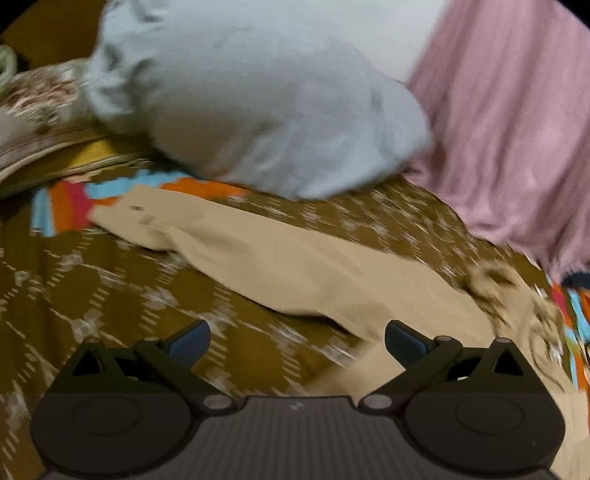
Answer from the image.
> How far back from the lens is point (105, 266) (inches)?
9.8in.
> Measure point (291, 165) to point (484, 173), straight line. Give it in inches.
31.4in.
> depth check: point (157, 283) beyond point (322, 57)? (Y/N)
N.
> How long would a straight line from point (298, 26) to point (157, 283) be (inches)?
20.3in.
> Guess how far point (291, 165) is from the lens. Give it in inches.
19.9in.
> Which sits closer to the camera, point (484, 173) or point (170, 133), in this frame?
Point (170, 133).
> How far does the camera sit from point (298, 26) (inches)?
15.4in.
